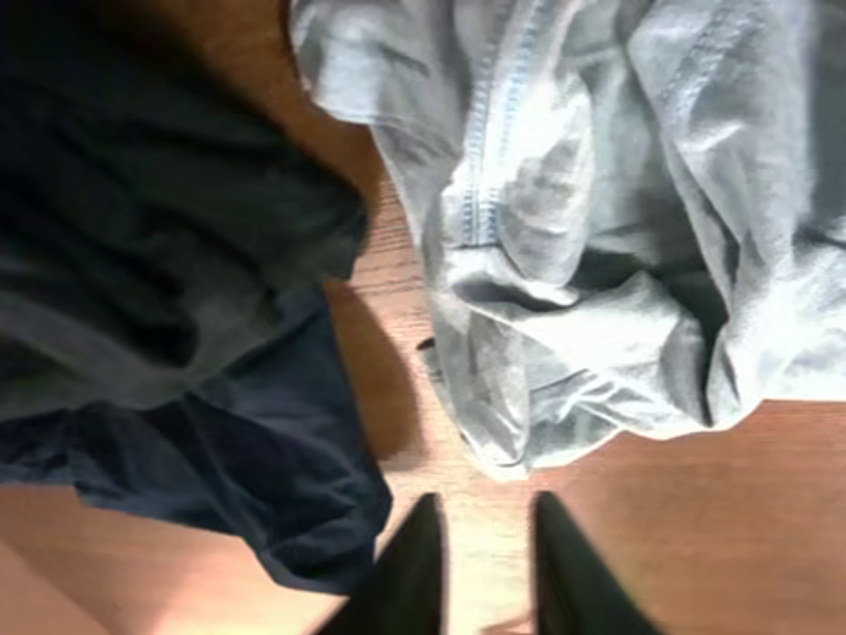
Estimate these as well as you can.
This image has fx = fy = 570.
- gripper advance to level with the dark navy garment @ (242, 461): 148 mm
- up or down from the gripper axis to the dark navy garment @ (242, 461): Down
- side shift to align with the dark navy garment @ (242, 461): Left: 123 mm
